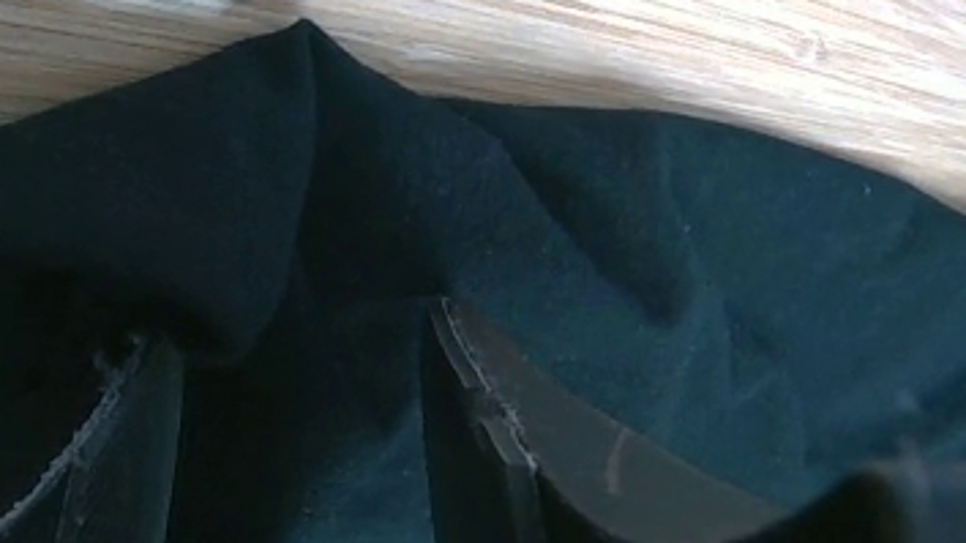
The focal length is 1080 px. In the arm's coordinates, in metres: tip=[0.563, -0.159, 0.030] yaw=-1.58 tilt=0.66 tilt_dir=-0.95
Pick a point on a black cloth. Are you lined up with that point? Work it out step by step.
Black cloth: at (301, 173)
Going straight down, the gripper lands at: (279, 283)
Offset right in the picture ≈ 0.005 m
Offset up in the picture ≈ 0.016 m
Picture right, in the arm's axes = (cos(yaw), sin(yaw)) = (cos(-1.58), sin(-1.58)) = (-0.009, -1.000)
Picture up, in the arm's axes = (-sin(yaw), cos(yaw)) = (1.000, -0.009)
Move = offset right × picture right + offset up × picture up = 0.005 × (-0.009, -1.000) + 0.016 × (1.000, -0.009) = (0.016, -0.005) m
Target = tip + move = (0.563, -0.159) + (0.016, -0.005) = (0.579, -0.164) m
Length of the move = √(0.016² + (-0.005)²) = 0.017 m
Lined up (within 0.02 m)? 0.017 < 0.02, so yes
